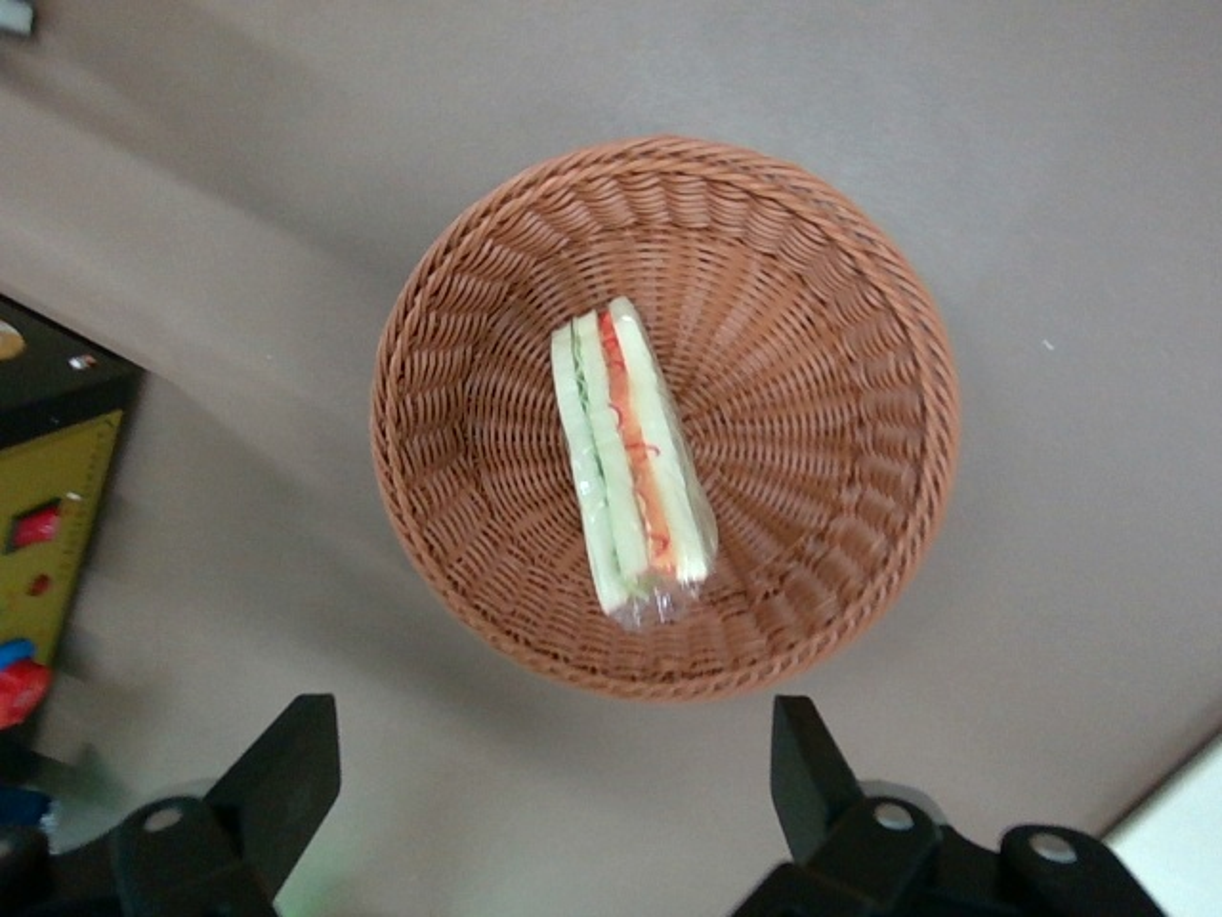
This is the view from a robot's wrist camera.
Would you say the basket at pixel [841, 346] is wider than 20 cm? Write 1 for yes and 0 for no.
1
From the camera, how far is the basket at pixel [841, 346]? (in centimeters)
Roughly 38.9 cm from the viewpoint.
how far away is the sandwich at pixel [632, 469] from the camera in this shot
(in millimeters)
Depth: 332 mm.
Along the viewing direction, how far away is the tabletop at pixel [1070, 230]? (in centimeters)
Close to 36.9 cm.
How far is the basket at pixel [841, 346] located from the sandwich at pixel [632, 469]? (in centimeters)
About 14.0 cm.
